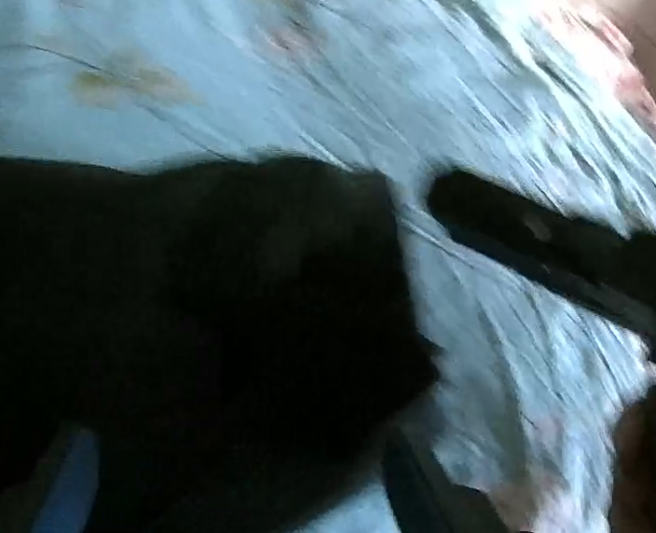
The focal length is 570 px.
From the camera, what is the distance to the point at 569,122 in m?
0.592

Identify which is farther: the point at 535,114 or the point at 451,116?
the point at 535,114

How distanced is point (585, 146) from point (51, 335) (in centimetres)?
57.9

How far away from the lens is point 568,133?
57.2 cm

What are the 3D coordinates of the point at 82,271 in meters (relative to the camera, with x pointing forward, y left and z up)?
(0.167, 0.076, -0.001)

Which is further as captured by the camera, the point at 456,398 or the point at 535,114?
the point at 535,114

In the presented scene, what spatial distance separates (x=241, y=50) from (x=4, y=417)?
0.312 metres

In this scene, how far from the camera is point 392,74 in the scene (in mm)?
453

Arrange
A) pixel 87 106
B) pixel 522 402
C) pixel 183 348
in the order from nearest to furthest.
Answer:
pixel 183 348
pixel 87 106
pixel 522 402

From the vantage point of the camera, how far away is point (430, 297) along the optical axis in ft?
1.094

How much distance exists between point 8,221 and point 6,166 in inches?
0.84

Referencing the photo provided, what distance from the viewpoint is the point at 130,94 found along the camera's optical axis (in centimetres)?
30.0

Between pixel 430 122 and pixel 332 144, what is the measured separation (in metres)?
0.107

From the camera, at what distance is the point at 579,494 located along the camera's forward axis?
30.2 cm

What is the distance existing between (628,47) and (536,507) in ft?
5.240

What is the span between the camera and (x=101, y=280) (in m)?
0.169

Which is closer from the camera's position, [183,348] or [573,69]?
[183,348]

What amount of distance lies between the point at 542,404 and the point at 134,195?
0.864 feet

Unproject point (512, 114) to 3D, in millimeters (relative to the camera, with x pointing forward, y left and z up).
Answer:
(520, -179, 144)

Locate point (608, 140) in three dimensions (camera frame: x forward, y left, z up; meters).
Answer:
(0.635, -0.346, 0.153)

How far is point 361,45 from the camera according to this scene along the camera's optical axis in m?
0.459

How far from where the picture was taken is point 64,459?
0.308ft

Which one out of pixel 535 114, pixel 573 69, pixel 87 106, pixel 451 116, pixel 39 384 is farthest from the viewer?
pixel 573 69
